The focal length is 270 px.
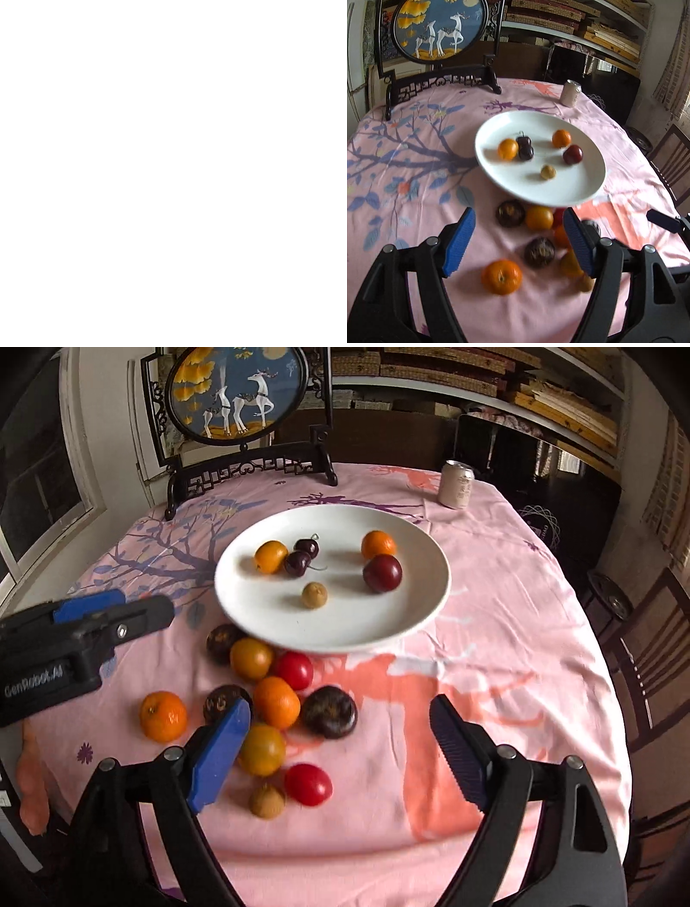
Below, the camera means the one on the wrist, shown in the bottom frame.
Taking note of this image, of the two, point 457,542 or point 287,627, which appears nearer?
point 287,627

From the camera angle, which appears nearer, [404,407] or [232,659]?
[232,659]

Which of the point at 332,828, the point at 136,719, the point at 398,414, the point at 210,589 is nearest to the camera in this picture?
the point at 332,828

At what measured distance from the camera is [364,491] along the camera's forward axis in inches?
18.75

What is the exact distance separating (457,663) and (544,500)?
234.5cm

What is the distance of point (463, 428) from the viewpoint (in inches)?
30.51

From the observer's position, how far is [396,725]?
0.627 ft

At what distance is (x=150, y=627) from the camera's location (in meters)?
0.107

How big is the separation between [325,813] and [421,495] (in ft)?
1.783

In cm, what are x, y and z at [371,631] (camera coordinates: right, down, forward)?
(2.7, 0.3, 24.1)

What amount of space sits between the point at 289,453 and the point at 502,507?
19.26 inches

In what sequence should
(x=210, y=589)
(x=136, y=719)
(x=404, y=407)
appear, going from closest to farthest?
(x=136, y=719) < (x=210, y=589) < (x=404, y=407)

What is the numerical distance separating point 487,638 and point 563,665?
0.335 feet

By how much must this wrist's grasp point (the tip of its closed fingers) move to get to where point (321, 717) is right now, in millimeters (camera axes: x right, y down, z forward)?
(-15, 25, 47)

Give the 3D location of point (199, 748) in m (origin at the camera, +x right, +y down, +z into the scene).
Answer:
(-0.048, 0.041, 0.074)

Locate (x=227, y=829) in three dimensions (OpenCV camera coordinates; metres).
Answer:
(-0.080, 0.142, 0.134)

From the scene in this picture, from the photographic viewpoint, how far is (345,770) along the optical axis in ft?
0.557

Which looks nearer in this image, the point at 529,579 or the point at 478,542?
the point at 529,579

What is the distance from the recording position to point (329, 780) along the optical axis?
0.152m

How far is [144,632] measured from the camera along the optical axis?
0.337ft

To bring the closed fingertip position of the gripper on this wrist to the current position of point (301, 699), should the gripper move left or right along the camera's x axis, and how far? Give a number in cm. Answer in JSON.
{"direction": "left", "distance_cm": 3.4}

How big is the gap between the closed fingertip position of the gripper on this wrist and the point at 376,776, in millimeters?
82

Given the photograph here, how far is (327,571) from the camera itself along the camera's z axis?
0.299 metres

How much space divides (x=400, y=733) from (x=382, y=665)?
0.061 meters

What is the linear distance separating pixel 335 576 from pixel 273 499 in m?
0.275

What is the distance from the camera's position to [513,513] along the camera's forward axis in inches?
17.44

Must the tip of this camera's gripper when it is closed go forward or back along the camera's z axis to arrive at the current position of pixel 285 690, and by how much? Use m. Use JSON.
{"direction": "forward", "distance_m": 0.048}
